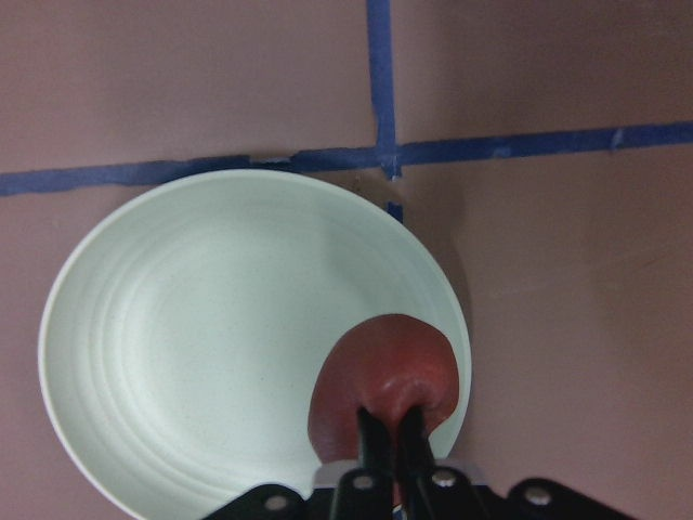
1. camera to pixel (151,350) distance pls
25.4 cm
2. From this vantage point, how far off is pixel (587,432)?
28.3 cm
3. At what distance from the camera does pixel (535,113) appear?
22.9 cm
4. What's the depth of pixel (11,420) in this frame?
26.8 cm
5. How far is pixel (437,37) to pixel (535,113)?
5.6 cm
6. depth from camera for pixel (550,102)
22.8 cm
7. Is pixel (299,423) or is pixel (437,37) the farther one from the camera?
pixel (299,423)
